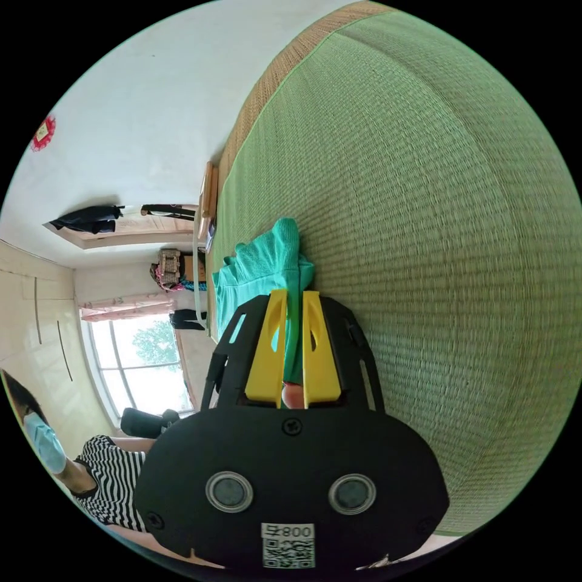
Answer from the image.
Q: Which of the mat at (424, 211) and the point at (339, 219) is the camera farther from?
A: the point at (339, 219)
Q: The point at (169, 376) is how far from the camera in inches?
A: around 115.1 in
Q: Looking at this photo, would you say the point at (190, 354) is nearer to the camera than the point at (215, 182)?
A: no
